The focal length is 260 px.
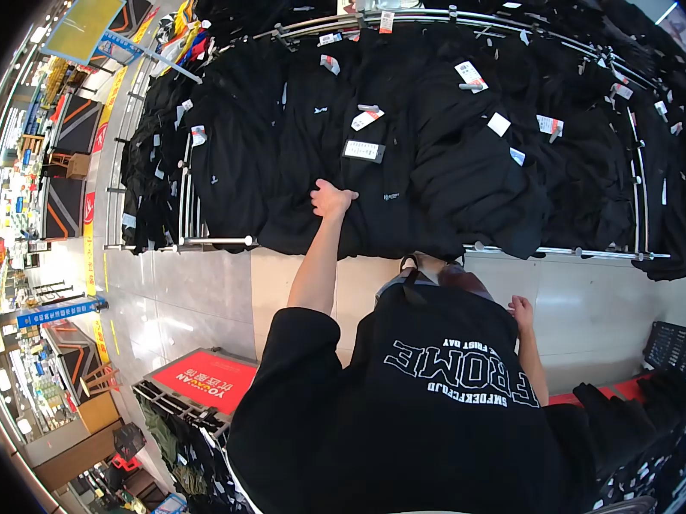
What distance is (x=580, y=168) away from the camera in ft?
1.410

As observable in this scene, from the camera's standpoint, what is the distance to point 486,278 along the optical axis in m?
1.279

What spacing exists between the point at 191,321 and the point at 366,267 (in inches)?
55.18

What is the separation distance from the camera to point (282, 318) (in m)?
0.369

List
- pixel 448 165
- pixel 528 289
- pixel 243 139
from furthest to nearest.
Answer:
pixel 528 289, pixel 243 139, pixel 448 165

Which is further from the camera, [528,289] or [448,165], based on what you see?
[528,289]

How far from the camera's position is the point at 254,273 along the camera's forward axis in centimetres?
160.3

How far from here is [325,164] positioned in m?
0.705

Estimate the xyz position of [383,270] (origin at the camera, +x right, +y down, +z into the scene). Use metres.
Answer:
(0.214, 0.072, 1.397)

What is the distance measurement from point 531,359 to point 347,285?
1089 mm

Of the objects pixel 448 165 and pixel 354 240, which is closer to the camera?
pixel 448 165

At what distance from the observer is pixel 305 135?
693 mm

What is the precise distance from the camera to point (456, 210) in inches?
20.67

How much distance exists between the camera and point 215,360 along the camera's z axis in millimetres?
1486

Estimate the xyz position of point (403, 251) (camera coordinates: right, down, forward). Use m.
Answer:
(0.143, -0.014, 0.616)

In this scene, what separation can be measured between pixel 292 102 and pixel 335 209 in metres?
0.440

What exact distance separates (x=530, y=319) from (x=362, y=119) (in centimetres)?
66.9

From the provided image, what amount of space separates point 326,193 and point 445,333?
37.9 cm

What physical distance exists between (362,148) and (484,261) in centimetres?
97.3

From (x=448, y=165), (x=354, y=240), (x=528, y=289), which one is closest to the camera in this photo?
(x=448, y=165)

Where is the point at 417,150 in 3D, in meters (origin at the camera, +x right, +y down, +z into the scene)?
(0.179, -0.261, 0.587)

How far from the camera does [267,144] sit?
71.7 cm
